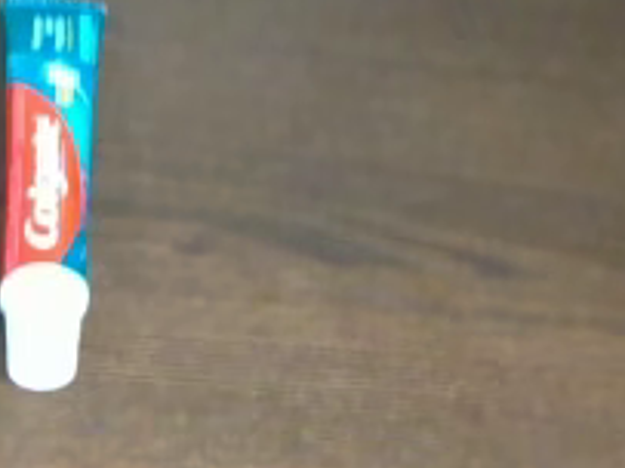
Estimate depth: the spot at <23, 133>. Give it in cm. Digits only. 26.7
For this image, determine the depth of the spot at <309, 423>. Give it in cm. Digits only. 26.5
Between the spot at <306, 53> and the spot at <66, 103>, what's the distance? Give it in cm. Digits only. 10.6
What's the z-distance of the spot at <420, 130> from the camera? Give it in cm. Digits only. 35.3
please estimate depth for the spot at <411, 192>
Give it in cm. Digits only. 33.3
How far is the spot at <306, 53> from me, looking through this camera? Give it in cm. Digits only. 35.7
